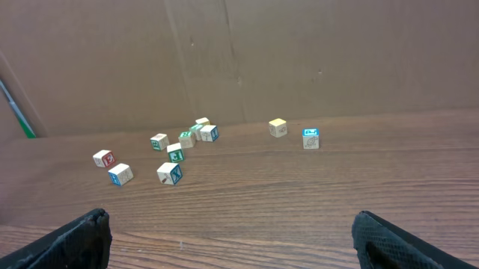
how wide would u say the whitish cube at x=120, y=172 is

4.4 cm

